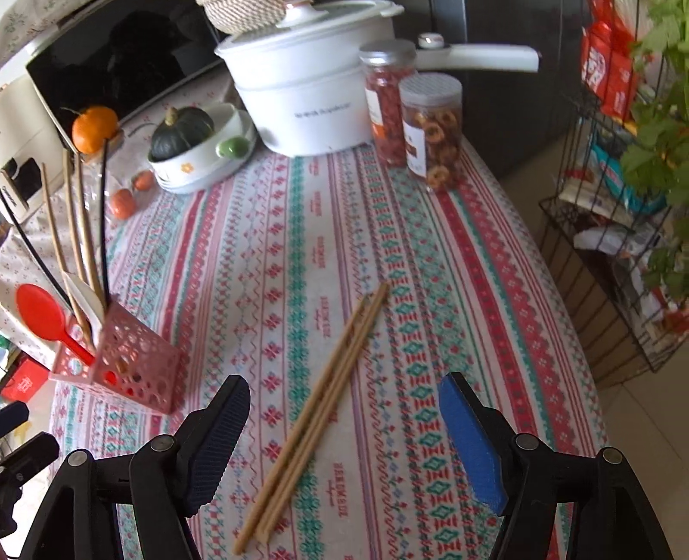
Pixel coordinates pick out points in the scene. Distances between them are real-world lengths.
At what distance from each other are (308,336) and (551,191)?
2.500 ft

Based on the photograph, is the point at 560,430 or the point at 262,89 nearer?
the point at 560,430

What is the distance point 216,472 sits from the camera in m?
0.079

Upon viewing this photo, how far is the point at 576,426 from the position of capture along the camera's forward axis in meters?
0.172

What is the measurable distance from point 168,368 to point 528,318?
319 millimetres

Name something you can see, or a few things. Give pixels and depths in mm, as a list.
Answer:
- tablecloth (431,267): 278 mm

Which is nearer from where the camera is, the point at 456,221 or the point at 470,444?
the point at 470,444

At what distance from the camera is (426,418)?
0.210 m

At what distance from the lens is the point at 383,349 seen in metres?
0.247

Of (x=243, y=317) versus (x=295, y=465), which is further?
(x=243, y=317)

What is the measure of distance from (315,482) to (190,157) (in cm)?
39.5

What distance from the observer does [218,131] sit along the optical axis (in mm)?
392

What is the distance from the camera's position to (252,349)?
0.887ft

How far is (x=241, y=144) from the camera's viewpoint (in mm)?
351

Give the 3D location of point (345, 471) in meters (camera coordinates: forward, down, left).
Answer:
(0.200, 0.129, 0.001)

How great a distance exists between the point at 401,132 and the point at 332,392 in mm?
271

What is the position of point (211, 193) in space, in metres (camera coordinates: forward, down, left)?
(0.410, -0.136, 0.191)

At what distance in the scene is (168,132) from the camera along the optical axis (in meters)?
0.355
